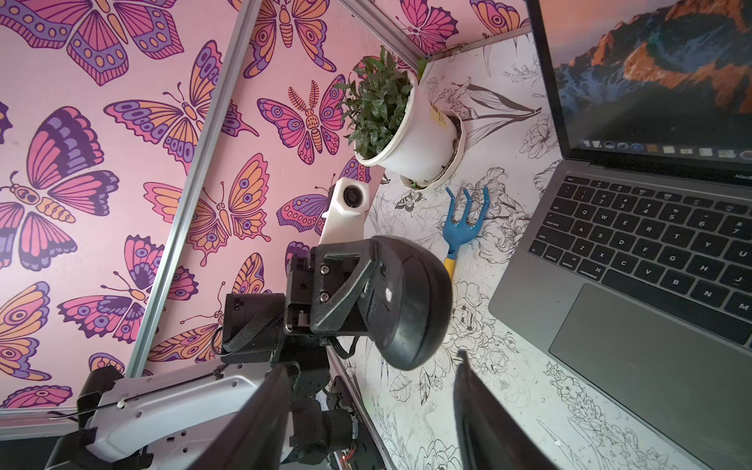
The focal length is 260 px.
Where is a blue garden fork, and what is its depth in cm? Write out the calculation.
Location: (460, 234)
Opposite edges: (443, 230), (478, 233)
Span in pixels = √((478 − 443)² + (233 − 230)²) = 35 px
Actual span ≈ 6.1 cm
Distance = focal length × actual span ÷ span in pixels = 260 × 6.1 ÷ 35 = 45.3 cm
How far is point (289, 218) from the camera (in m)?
0.681
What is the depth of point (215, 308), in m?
0.662
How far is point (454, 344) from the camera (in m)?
0.409
